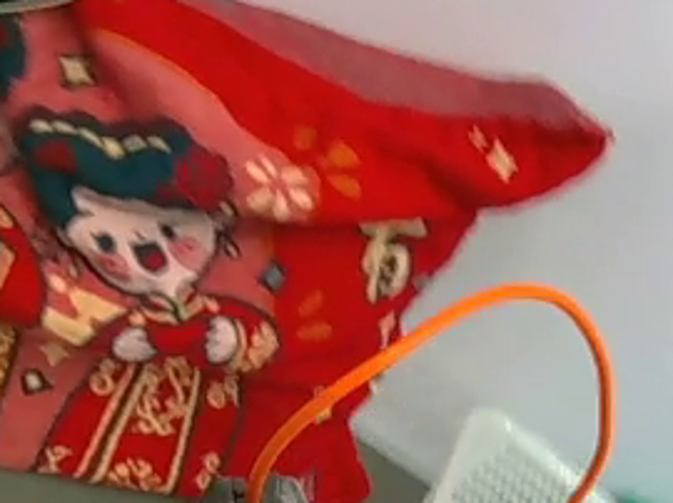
Of the point at (499, 158) and the point at (41, 143), the one in front from the camera's view is the point at (41, 143).
The 3D distance between the point at (98, 128) and the point at (499, 158) comes to 262 millimetres.
Depth-wise, of the point at (332, 334) and the point at (98, 128), the nearer is the point at (98, 128).
From the viewpoint of this photo, the point at (245, 46) is 630 millimetres away.
Looking at the point at (76, 103) and the point at (275, 429), the camera sits closer to the point at (76, 103).
